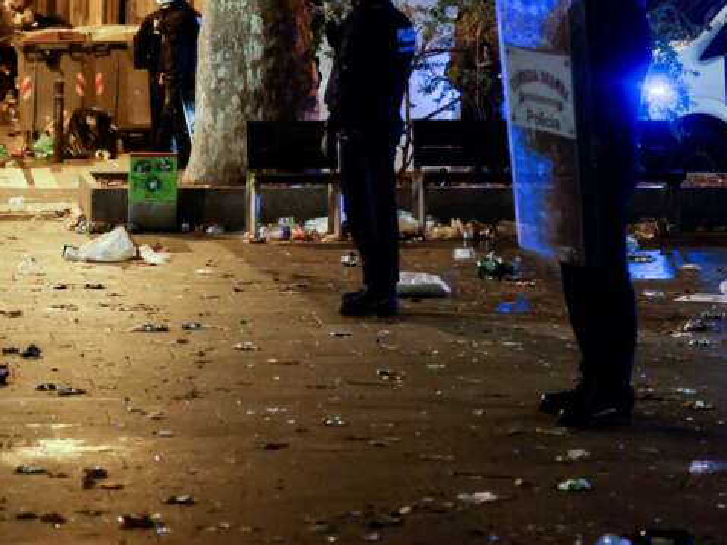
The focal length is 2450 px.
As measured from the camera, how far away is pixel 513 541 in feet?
24.1

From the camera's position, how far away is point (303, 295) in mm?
13667

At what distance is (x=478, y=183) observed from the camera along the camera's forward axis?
17.6 m

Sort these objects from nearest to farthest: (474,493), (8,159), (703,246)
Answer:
(474,493)
(703,246)
(8,159)

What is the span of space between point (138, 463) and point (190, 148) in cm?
1264

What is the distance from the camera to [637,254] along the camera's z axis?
16.1 meters

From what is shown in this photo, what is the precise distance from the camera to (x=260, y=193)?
17.7 m

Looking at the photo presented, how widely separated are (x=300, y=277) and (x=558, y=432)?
5.57 m

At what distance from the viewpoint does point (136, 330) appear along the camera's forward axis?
12.1 meters

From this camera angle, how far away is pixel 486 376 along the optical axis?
34.9ft

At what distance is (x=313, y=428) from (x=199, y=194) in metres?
8.60

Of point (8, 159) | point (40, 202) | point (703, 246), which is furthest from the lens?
point (8, 159)

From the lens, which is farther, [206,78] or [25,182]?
[25,182]

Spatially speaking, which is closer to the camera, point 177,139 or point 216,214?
point 216,214

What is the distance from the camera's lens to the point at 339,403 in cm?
986

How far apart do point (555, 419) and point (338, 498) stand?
1786 millimetres

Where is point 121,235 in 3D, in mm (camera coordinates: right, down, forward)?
(-1544, -234, 15626)

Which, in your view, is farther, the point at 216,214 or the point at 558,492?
the point at 216,214

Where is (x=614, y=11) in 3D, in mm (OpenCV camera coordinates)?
(944, -981, 9272)

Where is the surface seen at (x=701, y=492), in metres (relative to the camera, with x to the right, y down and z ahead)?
(1.12, 0.73, 8.12)

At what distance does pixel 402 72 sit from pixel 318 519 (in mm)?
5585

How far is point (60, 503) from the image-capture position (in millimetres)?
7830

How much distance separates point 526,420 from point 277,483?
160 centimetres
